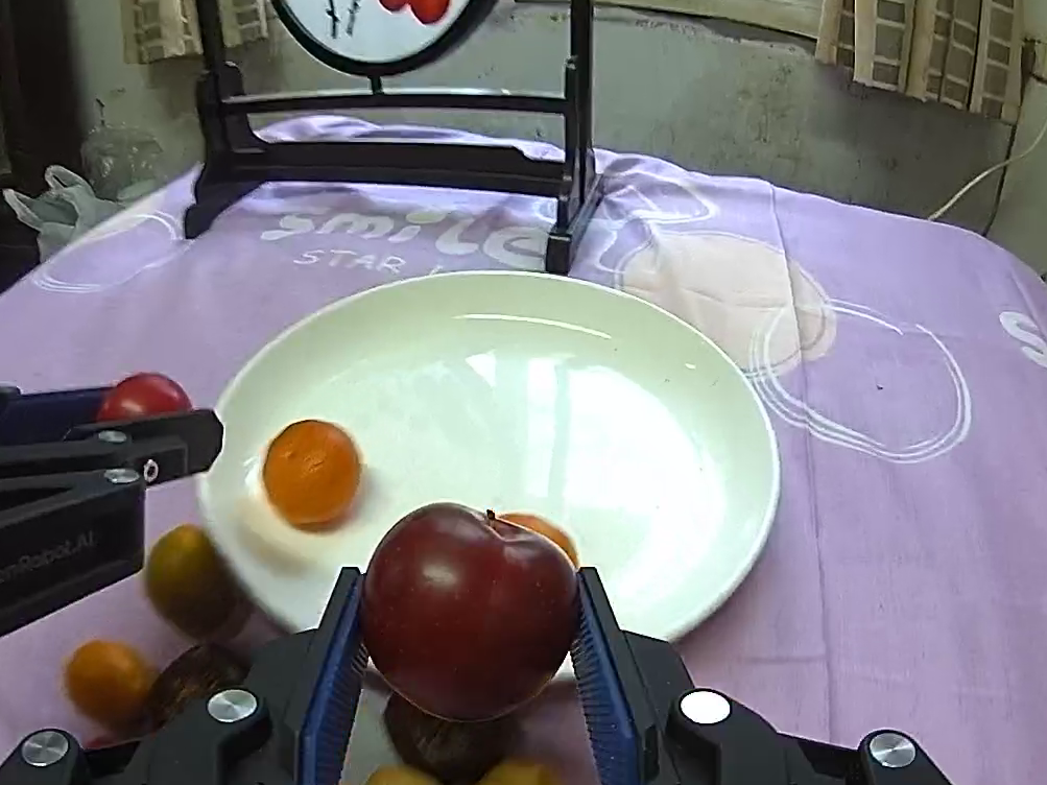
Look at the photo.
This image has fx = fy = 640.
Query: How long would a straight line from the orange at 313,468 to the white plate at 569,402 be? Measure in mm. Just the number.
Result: 138
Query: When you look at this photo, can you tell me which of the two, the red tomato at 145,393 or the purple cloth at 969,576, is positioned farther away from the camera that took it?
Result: purple cloth
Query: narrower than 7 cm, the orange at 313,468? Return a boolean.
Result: true
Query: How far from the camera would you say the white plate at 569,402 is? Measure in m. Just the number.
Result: 0.327
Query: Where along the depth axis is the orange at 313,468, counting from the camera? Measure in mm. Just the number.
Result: 255
